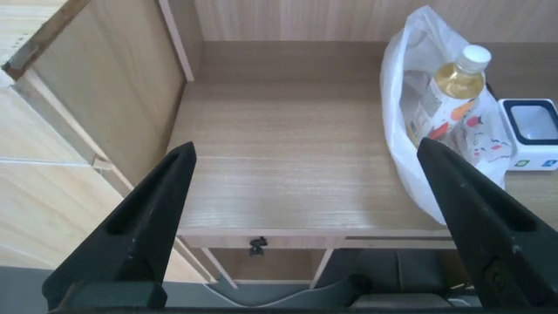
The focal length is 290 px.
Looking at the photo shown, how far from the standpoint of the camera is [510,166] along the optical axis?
0.474 m

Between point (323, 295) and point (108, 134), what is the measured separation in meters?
0.909

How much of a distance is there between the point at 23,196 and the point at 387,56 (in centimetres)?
65.0

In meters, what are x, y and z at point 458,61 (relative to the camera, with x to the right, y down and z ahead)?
(0.251, -0.142, 0.395)

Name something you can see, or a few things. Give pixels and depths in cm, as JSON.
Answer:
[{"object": "bag", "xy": [397, 112], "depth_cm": 40.6}]

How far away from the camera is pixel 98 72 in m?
0.349

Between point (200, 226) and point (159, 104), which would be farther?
point (159, 104)

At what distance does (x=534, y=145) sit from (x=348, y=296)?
78.1cm

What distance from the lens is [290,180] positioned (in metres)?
0.471

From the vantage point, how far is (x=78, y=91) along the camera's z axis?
316 mm

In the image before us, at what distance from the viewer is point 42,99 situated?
0.280 metres

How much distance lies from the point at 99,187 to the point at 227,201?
18.4 cm

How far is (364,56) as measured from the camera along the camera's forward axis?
66.1cm

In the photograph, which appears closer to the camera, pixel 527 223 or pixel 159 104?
pixel 527 223

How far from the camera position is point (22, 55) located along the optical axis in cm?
25.3

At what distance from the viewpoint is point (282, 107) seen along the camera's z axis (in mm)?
565

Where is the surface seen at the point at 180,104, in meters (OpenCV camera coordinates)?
(-0.206, -0.122, 0.594)

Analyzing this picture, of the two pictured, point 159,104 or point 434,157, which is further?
point 159,104
